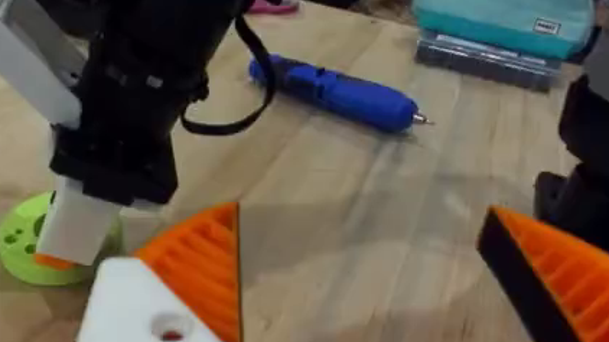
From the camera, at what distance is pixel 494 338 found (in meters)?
0.385

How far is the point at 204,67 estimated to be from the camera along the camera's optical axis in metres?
0.263

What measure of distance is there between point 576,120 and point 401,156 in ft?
0.661

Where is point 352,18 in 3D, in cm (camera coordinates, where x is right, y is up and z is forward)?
(8.0, 26.3, 94.1)

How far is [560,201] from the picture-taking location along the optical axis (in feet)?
1.445

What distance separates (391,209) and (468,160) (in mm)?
144

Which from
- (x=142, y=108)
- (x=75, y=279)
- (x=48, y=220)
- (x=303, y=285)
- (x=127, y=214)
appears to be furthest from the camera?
(x=127, y=214)

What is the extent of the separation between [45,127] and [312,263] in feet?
1.011

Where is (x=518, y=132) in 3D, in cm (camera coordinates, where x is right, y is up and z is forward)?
(25.2, 4.5, 66.5)

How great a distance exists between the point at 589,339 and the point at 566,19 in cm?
77.1

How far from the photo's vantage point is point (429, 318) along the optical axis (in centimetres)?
38.9

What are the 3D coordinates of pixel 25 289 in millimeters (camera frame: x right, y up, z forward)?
(-193, -82, 341)

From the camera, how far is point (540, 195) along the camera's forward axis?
50.6cm

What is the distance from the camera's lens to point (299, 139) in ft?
1.874

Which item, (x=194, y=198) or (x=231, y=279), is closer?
(x=231, y=279)

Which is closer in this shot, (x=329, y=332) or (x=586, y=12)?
(x=329, y=332)

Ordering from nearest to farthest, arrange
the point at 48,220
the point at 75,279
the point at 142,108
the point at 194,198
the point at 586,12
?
the point at 142,108 < the point at 48,220 < the point at 75,279 < the point at 194,198 < the point at 586,12

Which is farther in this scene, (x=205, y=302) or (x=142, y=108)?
(x=142, y=108)

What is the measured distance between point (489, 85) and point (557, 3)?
0.498 ft

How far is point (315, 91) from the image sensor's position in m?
0.621

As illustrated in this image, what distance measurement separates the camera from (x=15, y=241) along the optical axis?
0.356 metres

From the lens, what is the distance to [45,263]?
0.316m

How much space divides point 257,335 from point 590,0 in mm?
719
